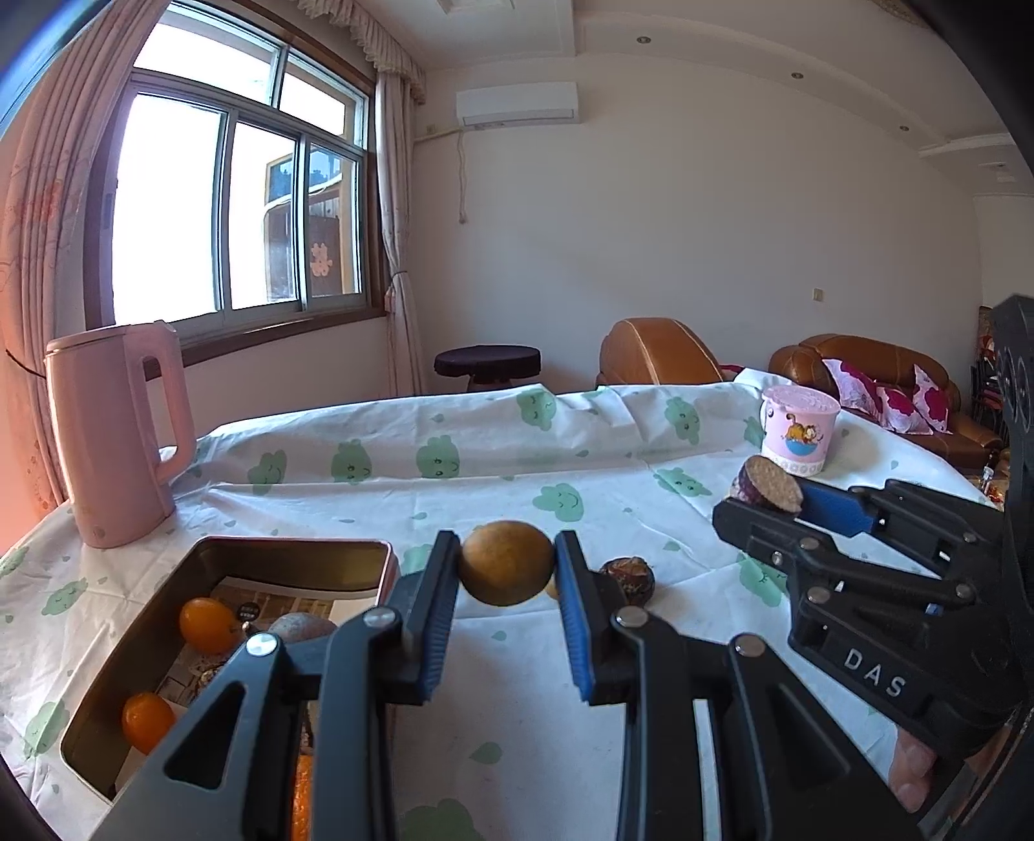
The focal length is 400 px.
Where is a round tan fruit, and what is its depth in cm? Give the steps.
Location: (505, 550)
Opposite edges: (506, 520), (506, 606)
Size in pixels = 606 - 520 = 86 px
Actual size ~ 2.5 cm
Depth = focal length * actual size / size in pixels = 400 * 2.5 / 86 = 11.6 cm
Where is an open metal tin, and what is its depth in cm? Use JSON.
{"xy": [285, 547], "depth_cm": 21.7}
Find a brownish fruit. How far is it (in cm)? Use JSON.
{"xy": [301, 628], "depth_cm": 15.1}
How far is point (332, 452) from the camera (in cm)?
38.8
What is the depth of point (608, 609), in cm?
8.3
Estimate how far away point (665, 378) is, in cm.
122.9
